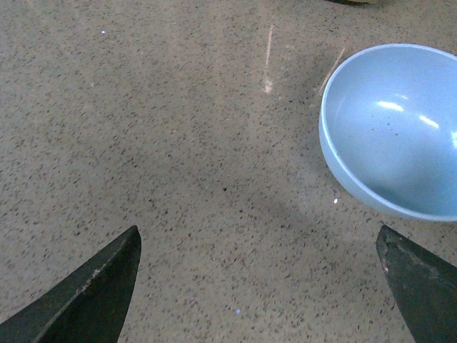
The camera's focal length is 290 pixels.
The TCP must translate sideways to align with the blue bowl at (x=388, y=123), by 0.133m right.
Counting only the direction the gripper points, the blue bowl is ahead of the jaw tips by 0.162m.
